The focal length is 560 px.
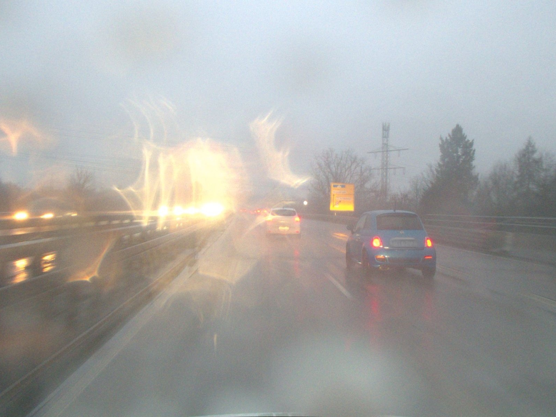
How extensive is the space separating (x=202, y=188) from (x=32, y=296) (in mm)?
28717

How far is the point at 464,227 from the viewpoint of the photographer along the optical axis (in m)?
11.7

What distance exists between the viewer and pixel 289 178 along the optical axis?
234ft

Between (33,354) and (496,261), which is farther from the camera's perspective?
(496,261)

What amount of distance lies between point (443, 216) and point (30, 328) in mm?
8361

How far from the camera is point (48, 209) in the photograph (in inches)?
1194

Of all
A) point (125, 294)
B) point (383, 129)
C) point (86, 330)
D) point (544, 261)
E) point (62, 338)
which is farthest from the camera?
point (383, 129)

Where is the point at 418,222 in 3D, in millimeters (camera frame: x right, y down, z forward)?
(2929, 280, 11740)

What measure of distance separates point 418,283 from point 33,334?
7.85 meters

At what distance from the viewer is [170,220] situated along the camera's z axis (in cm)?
5198

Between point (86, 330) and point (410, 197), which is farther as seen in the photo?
point (410, 197)

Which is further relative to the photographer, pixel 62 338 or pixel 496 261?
pixel 496 261

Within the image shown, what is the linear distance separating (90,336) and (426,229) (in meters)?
7.61

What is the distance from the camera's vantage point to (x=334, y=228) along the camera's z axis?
71030mm

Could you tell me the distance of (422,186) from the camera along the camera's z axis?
11.7 m

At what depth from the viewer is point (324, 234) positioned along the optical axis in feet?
234

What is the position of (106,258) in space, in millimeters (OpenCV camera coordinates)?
(-3056, 852, 9980)

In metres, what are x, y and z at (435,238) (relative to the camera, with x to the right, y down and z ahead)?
(3.30, 0.60, 11.83)

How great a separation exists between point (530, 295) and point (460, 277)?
63.6 inches

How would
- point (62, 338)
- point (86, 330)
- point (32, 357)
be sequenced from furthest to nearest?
point (86, 330) → point (62, 338) → point (32, 357)

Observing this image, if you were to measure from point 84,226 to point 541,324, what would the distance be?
9.99 m

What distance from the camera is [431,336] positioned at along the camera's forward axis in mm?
11483

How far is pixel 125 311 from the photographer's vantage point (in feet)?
25.9
